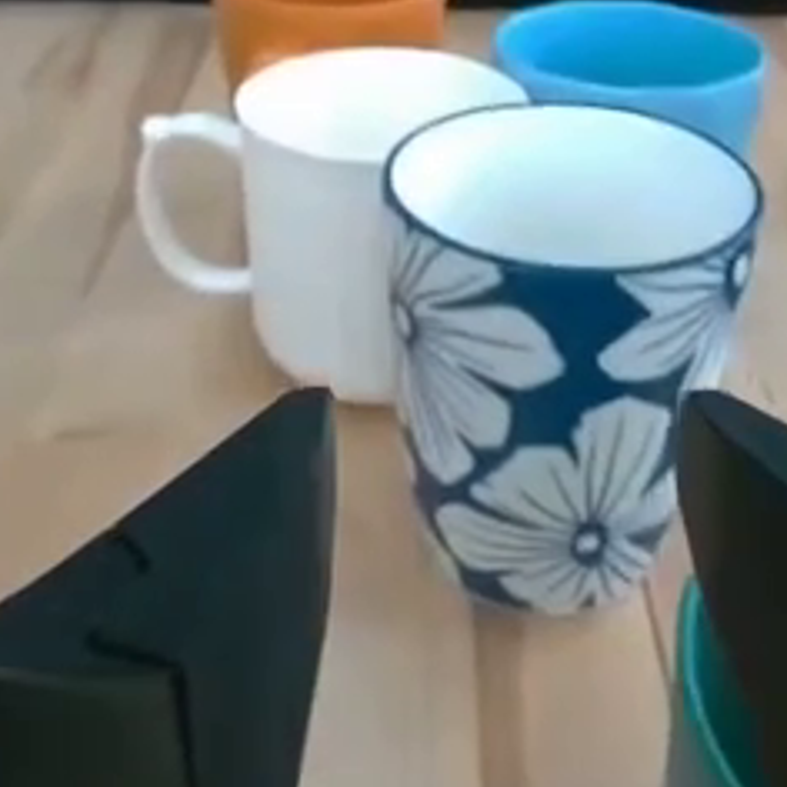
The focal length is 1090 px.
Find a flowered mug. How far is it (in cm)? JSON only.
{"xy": [575, 215], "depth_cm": 27.1}
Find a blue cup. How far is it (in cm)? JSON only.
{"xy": [661, 58], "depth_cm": 39.0}
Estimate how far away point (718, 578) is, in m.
0.096
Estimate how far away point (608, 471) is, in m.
0.231
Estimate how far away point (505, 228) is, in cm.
26.6
